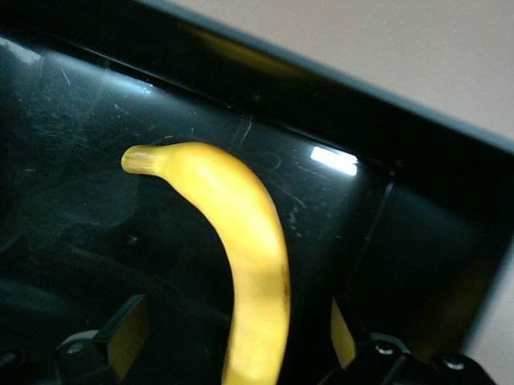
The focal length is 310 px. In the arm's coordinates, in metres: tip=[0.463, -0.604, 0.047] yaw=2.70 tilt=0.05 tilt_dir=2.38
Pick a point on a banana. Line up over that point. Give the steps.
Banana: pixel (245, 257)
Spot straight below the gripper: (240, 306)
Error right in the picture ≈ 0.003 m
Error up in the picture ≈ 0.028 m
Picture right, in the arm's axes = (cos(yaw), sin(yaw)) = (cos(2.70), sin(2.70)) = (-0.904, 0.427)
Picture up, in the arm's axes = (-sin(yaw), cos(yaw)) = (-0.427, -0.904)
Move = error right * picture right + error up * picture up = 0.003 * (-0.904, 0.427) + 0.028 * (-0.427, -0.904) = (-0.015, -0.024) m
Goal = tip + move = (0.463, -0.604) + (-0.015, -0.024) = (0.448, -0.628) m
Length of the move = sqrt((-0.015)^2 + (-0.024)^2) = 0.028 m
Lined up to begin with (within 0.02 m)? 0.028 >= 0.02, so no
